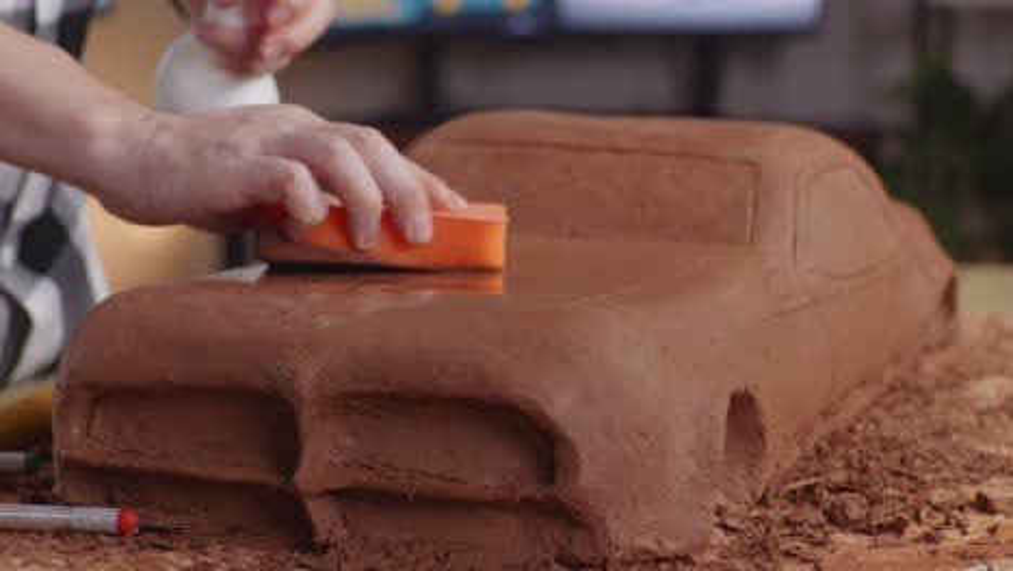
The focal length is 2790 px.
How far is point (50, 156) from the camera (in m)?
1.170
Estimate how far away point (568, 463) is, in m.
1.122
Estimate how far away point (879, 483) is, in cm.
128.9
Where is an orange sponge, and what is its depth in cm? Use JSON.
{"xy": [392, 249], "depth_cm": 122.3}
